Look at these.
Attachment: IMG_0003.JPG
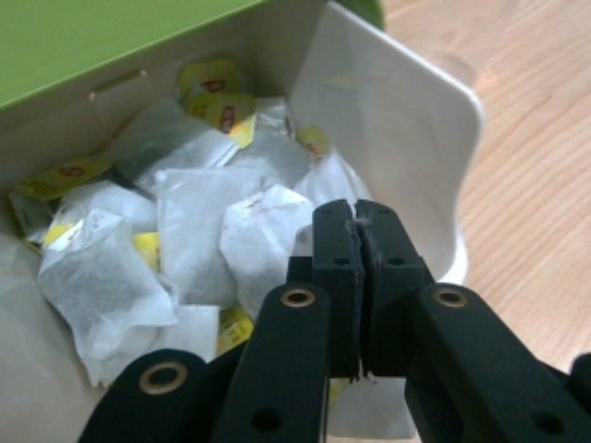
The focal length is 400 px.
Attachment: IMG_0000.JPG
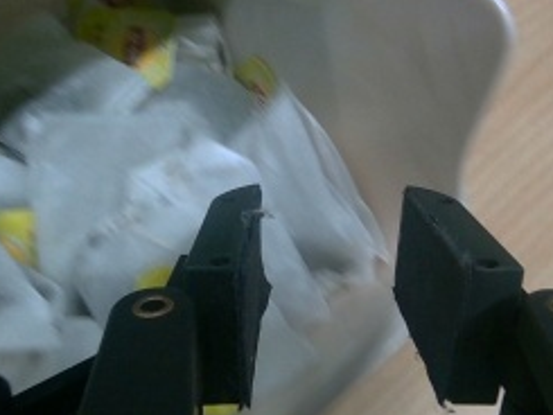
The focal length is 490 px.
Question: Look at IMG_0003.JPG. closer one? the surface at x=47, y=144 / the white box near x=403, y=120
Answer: The nearer one is the white box near x=403, y=120.

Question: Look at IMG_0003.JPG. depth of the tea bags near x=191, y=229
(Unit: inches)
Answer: Its depth is about 6.0 inches.

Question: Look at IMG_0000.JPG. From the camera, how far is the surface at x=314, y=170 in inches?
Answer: 5.2 inches.

